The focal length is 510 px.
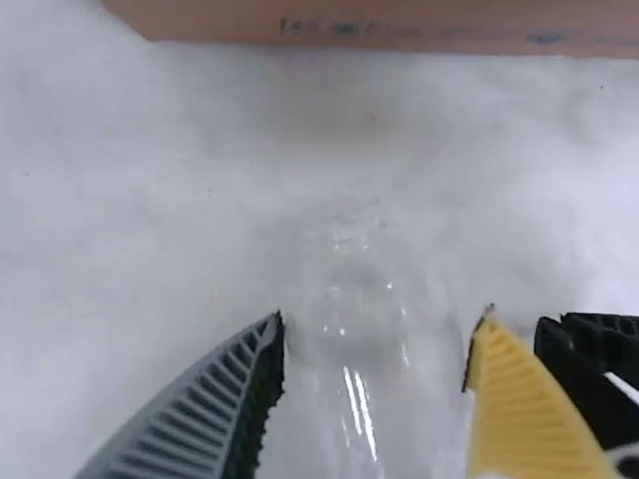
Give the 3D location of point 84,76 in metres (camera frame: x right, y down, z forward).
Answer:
(-0.062, -0.043, 0.136)

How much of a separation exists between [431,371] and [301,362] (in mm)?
36

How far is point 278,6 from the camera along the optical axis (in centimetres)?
10.3

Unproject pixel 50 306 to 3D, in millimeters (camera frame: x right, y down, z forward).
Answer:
(-73, 18, 139)

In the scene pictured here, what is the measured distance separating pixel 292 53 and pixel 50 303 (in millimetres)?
95

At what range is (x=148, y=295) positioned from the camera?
142 millimetres

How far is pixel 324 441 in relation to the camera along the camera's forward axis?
0.469 feet

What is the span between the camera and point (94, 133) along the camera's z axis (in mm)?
137

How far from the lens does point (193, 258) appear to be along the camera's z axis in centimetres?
14.3

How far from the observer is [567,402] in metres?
0.10

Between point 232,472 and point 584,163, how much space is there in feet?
0.44

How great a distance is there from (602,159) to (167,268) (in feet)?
0.43

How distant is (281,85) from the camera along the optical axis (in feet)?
0.47

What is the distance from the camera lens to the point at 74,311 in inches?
5.49
